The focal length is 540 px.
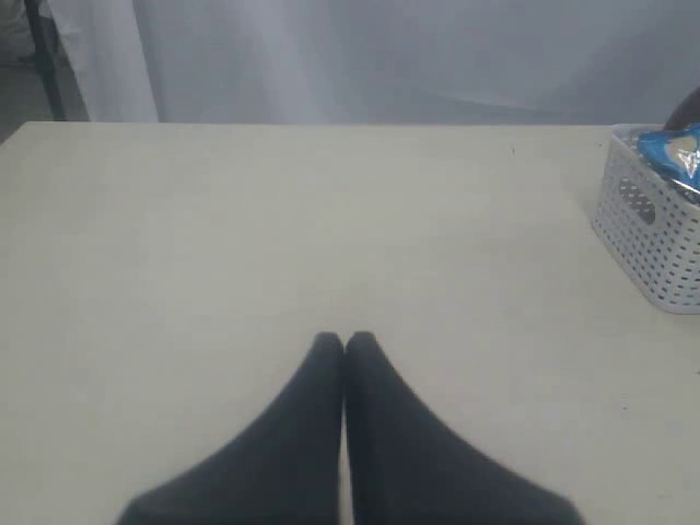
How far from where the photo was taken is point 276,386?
347mm

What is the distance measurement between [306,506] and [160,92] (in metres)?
0.810

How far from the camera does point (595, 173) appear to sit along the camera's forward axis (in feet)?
1.969

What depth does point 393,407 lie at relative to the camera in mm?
82

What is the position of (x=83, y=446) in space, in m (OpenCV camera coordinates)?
(-0.151, 0.119, 0.310)

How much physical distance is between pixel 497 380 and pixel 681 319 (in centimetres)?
16.2

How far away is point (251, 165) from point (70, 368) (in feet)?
1.010

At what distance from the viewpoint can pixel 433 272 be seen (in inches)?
17.66

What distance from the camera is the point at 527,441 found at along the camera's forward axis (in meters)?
0.317

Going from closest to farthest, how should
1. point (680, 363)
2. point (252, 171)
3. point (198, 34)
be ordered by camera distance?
point (680, 363) → point (252, 171) → point (198, 34)

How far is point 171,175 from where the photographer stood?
0.584 metres

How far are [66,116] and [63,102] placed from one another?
0.91 inches

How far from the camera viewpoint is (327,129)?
0.694 meters

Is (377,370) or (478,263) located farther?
(478,263)

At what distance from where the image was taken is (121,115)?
0.795m

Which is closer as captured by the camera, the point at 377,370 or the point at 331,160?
the point at 377,370

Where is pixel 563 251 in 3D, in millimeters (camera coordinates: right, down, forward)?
(190, 11, 476)

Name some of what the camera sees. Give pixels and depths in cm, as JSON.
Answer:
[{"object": "basket", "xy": [656, 236], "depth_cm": 40.2}]
